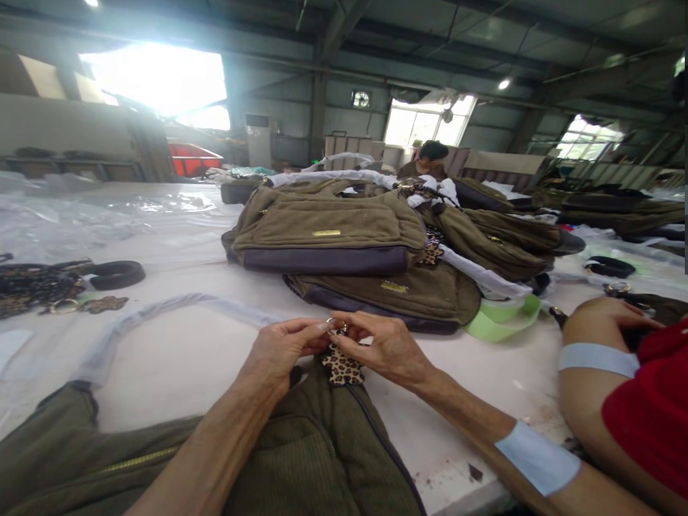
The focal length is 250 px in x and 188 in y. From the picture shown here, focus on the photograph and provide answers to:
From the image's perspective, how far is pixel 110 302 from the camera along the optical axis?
16.24 inches

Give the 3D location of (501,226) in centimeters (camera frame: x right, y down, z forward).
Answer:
(30.5, -8.0, 49.9)

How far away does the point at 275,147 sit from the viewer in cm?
631.8

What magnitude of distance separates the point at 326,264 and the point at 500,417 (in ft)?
0.95

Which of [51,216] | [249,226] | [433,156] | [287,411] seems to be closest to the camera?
[287,411]

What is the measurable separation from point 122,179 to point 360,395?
8.234ft

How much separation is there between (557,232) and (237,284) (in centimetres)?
61.7

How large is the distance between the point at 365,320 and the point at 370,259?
0.13 meters

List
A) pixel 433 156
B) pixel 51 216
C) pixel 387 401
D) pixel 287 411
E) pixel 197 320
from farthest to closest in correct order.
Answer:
pixel 433 156 → pixel 51 216 → pixel 197 320 → pixel 387 401 → pixel 287 411

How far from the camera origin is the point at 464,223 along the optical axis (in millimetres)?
483

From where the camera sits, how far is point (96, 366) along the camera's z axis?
283 millimetres

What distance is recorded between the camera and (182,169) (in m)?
4.45

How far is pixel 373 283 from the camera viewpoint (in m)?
0.41

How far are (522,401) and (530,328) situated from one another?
0.19 m

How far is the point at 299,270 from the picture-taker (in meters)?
0.39

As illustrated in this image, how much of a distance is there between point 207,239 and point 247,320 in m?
0.44

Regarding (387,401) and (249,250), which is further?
(249,250)

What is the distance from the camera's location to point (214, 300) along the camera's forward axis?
1.367ft

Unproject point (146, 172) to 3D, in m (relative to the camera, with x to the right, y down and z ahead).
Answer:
(-1.636, -0.935, 1.981)

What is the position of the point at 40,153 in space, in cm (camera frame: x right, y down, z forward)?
(-230.6, -104.7, 178.2)

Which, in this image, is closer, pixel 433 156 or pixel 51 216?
pixel 51 216

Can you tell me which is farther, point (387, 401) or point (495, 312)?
point (495, 312)

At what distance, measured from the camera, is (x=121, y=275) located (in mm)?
470
